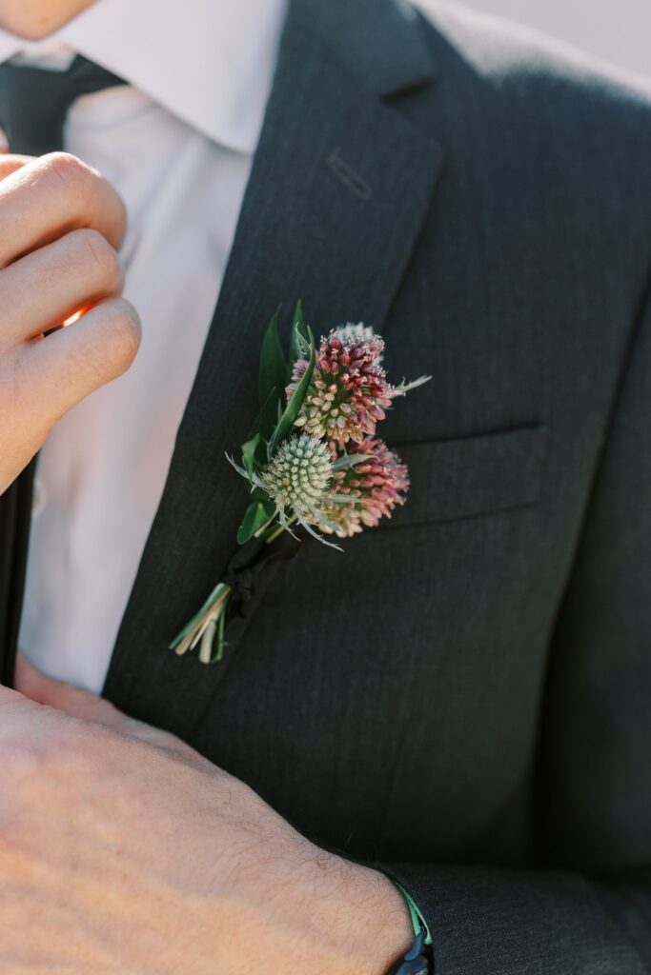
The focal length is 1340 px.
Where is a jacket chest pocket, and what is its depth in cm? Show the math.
Pixel: (473, 475)
Endpoints: (380, 524), (546, 453)
Size in pixels = sqrt((546 - 380)^2 + (524 - 453)^2) = 181 px
Real size ≈ 5.8 cm
Depth = focal length * real size / size in pixels = 1340 * 5.8 / 181 = 42.9 cm
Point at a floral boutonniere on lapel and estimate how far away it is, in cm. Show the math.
Pixel: (311, 454)
Endpoints: (213, 662), (366, 328)
Size in pixels = sqrt((366 - 213)^2 + (662 - 328)^2) = 367 px
Real size ≈ 10.0 cm
Depth = focal length * real size / size in pixels = 1340 * 10.0 / 367 = 36.5 cm
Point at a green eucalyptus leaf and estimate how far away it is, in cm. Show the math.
Pixel: (294, 400)
Endpoints: (273, 455), (312, 330)
Size in pixels = sqrt((312 - 273)^2 + (455 - 330)^2) = 131 px
Real size ≈ 3.5 cm
Depth = focal length * real size / size in pixels = 1340 * 3.5 / 131 = 35.8 cm
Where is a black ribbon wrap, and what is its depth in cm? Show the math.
Pixel: (255, 570)
Endpoints: (227, 618), (286, 531)
Size in pixels = sqrt((286 - 227)^2 + (618 - 531)^2) = 105 px
Real size ≈ 3.1 cm
Depth = focal length * real size / size in pixels = 1340 * 3.1 / 105 = 39.6 cm
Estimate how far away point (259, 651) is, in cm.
42.5
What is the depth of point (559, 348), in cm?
43.6
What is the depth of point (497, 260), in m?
0.433
